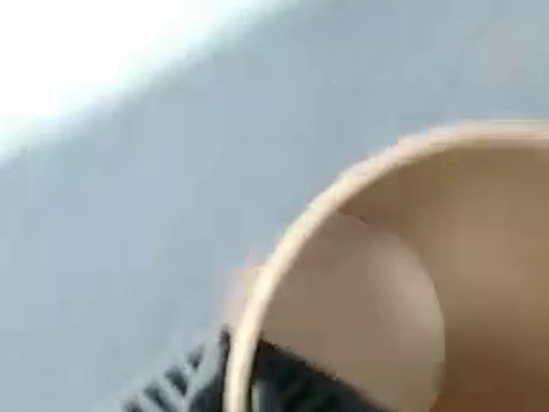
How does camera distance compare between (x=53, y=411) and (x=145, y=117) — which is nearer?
(x=53, y=411)

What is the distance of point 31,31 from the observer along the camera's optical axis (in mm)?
508

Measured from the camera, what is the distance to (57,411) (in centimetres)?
43.7

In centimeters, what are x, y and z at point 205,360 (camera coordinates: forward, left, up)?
(12.4, 1.0, -2.2)

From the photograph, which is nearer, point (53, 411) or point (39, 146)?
point (53, 411)

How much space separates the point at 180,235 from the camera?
0.47 m

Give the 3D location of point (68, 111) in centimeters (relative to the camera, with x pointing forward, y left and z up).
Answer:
(54.3, 12.7, 5.8)

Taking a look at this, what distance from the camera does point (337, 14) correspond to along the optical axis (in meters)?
0.51

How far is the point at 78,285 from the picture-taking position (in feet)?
1.55

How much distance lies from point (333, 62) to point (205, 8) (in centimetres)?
9.3

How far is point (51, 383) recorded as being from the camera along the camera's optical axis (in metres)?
0.45

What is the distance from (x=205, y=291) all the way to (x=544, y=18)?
23.0 cm

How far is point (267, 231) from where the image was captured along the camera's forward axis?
0.45 meters

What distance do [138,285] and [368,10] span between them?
8.05 inches

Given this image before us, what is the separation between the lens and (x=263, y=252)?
446 millimetres

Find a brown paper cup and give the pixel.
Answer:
[538,325]

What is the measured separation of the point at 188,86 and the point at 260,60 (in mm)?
46
